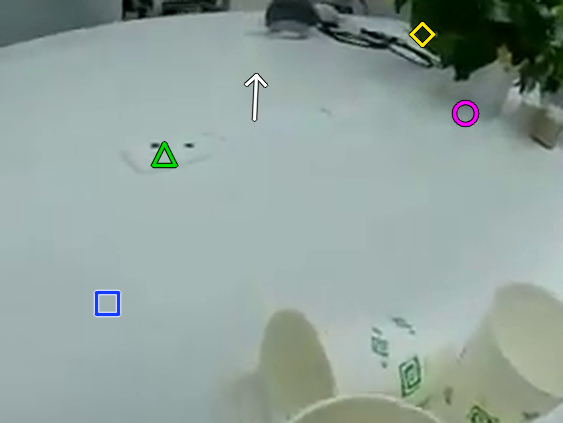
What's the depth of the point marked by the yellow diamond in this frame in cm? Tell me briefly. Its depth is about 69.4 centimetres.
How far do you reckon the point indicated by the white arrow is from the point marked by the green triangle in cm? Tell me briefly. ~27.3 centimetres
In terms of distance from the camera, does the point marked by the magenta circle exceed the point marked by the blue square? yep
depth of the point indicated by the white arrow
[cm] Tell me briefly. About 60.5 centimetres.
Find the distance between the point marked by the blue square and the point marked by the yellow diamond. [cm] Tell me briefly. About 70.2 centimetres.
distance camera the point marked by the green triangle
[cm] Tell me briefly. Close to 38.9 centimetres.
